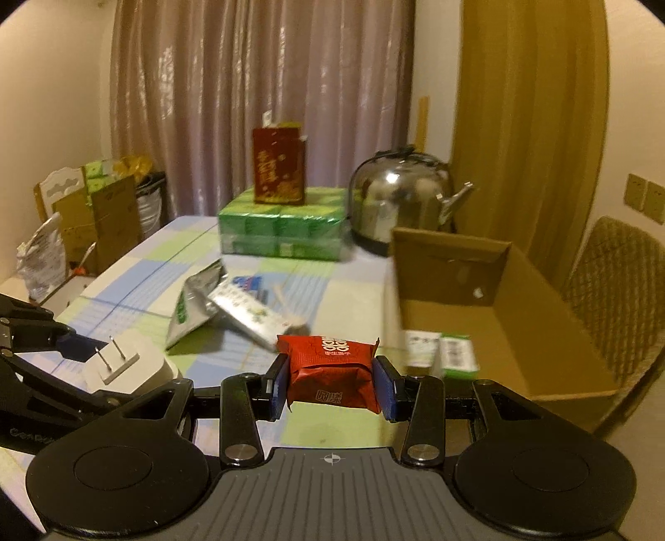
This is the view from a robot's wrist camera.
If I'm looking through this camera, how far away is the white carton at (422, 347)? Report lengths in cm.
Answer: 38.9 centimeters
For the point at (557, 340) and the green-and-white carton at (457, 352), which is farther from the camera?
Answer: The point at (557, 340)
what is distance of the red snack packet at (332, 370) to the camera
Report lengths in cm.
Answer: 12.9 centimeters
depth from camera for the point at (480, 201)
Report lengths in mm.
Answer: 740 millimeters
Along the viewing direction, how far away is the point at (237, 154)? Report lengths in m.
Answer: 1.473 meters
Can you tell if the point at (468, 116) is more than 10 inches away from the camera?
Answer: Yes
